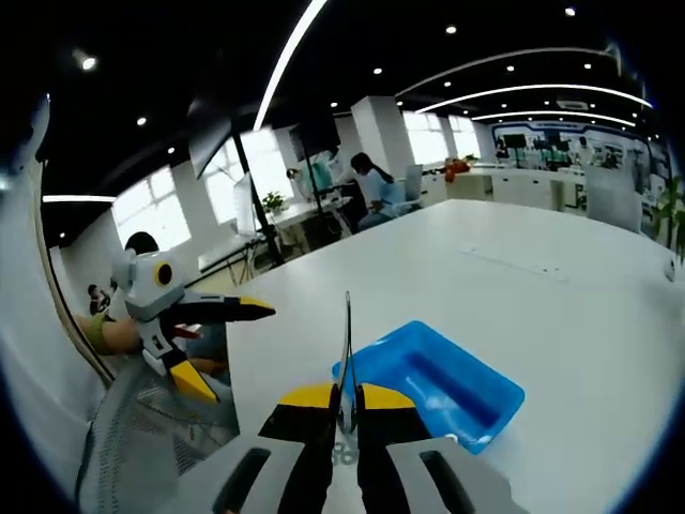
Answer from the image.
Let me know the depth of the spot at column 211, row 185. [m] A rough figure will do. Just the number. 3.4
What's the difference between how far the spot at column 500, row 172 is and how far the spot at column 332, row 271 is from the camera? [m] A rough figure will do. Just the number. 1.4
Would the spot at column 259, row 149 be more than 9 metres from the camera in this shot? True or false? False.
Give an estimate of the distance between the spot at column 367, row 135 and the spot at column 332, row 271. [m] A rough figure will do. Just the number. 3.8
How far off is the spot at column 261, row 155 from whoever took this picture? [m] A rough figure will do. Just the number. 3.6
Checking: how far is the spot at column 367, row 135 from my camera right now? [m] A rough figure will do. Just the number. 3.4
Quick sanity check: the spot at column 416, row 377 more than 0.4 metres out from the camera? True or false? False.
